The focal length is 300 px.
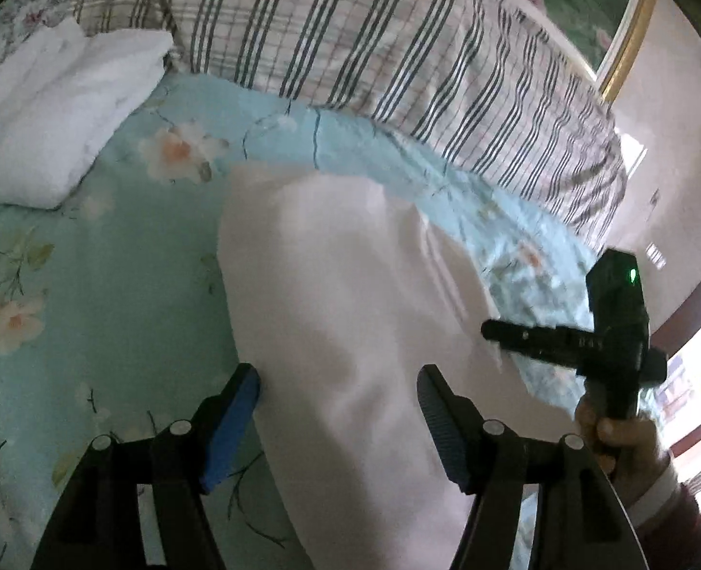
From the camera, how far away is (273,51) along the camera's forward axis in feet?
1.069

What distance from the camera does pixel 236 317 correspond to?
0.476ft

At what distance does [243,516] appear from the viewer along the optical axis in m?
0.117

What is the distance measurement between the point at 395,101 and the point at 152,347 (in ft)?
1.536

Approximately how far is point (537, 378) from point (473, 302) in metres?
0.175

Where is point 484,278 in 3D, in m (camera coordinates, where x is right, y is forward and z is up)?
(0.200, 0.414, 0.010)

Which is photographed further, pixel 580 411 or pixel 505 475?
pixel 580 411

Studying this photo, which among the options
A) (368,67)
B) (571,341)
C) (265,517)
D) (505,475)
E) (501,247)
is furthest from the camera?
(501,247)

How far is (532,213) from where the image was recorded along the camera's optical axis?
22.24 inches

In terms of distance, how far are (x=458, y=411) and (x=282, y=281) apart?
111mm

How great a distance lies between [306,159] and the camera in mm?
347

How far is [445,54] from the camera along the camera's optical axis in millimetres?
351

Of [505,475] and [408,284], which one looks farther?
[408,284]

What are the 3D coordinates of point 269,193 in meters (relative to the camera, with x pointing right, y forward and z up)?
(-0.053, 0.185, 0.060)

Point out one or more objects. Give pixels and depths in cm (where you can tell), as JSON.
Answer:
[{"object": "striped quilt", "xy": [393, 65], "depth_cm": 36.6}, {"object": "teal floral bedsheet", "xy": [80, 257]}, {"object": "folded white towel", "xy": [51, 113]}, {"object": "pale pink garment", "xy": [344, 305]}]

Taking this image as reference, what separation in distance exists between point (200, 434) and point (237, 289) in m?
0.096

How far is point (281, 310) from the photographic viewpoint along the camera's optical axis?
14.9cm

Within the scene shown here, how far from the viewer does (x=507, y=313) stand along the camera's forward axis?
0.374 m
